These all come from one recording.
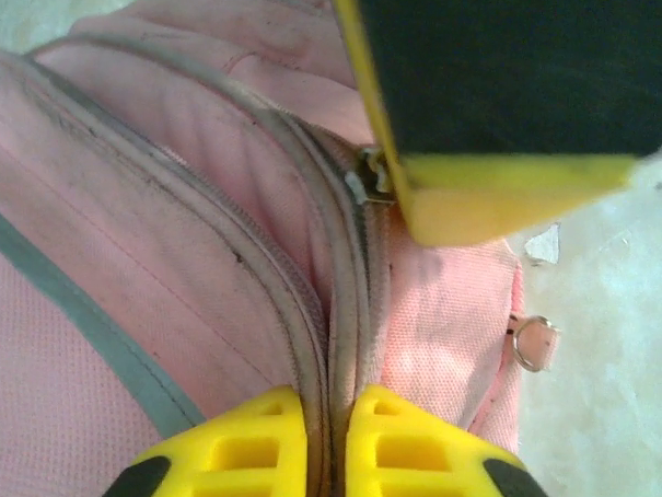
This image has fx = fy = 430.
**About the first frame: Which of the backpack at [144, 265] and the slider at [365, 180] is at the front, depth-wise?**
slider

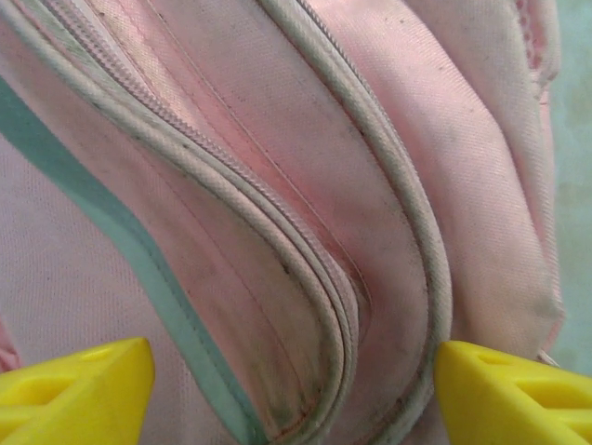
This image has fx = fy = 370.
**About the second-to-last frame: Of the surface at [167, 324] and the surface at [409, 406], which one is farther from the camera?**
surface at [167, 324]

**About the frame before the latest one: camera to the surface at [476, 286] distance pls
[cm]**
10.9

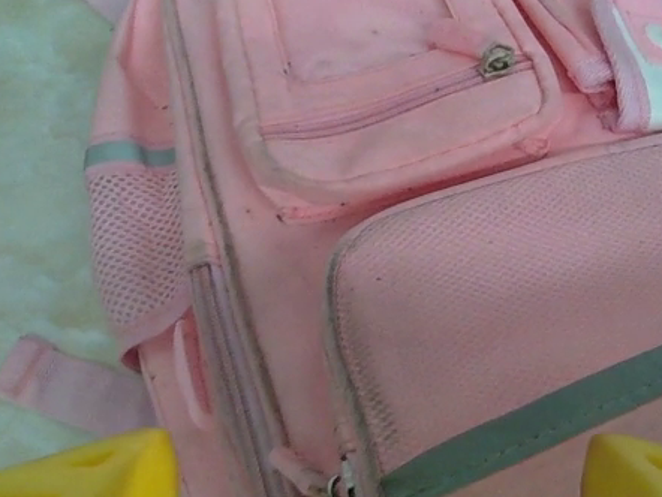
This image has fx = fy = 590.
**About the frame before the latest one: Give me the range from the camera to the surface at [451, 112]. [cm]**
9.5

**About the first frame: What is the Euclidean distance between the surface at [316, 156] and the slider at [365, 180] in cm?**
1.3

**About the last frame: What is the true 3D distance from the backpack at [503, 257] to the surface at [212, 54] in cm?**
14.8

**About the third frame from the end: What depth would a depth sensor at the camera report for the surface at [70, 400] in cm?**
10.7

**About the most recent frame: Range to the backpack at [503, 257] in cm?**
17.4

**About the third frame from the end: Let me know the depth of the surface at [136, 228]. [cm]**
11.2

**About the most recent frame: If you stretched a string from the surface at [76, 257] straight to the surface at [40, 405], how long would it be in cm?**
6.8

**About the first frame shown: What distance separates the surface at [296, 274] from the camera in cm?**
9.4

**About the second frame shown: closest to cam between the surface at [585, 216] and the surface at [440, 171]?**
surface at [440, 171]

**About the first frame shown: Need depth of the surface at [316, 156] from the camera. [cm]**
9.7

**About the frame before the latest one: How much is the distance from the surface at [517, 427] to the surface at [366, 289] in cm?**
5.1

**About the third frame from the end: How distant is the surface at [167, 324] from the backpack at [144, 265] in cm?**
1.7

